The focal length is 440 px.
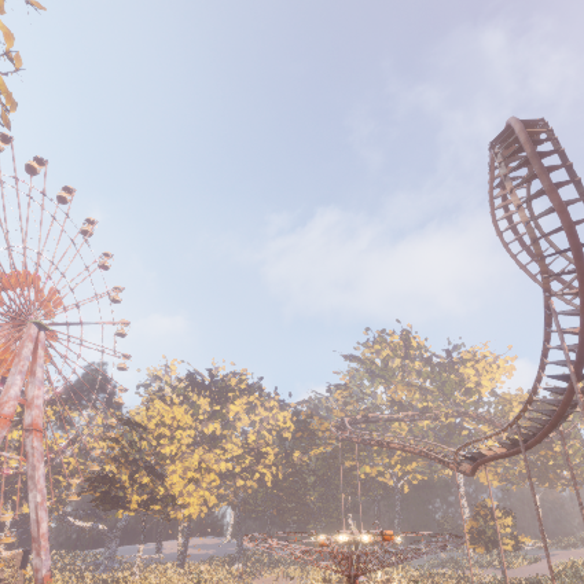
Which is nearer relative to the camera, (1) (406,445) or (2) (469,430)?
(1) (406,445)

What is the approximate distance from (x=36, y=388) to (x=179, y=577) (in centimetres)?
2933

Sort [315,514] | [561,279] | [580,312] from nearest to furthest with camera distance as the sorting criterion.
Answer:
[580,312]
[561,279]
[315,514]

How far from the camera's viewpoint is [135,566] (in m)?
41.9

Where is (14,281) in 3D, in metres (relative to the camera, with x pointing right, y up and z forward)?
(-32.30, 0.92, 50.95)

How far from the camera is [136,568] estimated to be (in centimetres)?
4187

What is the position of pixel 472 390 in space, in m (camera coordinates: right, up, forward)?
(28.34, -16.06, 68.51)

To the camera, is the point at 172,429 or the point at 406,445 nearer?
the point at 406,445

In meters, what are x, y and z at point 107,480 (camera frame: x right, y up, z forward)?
(-18.52, -19.08, 41.72)

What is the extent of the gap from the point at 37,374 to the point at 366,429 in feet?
168

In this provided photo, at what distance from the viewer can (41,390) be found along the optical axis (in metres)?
46.9

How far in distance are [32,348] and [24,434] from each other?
9.48 m

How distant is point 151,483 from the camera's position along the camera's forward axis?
40.0 metres

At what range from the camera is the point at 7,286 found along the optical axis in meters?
47.6

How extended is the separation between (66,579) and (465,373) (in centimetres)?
6564

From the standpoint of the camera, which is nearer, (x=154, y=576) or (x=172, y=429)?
(x=172, y=429)

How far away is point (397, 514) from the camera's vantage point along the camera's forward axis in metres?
74.1

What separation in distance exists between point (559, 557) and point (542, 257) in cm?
5295

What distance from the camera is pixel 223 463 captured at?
61682 millimetres

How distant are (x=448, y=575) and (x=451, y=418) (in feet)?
75.2

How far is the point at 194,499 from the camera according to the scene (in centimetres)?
4289

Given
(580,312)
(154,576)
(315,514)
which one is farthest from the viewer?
(315,514)

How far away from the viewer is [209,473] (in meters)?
46.2
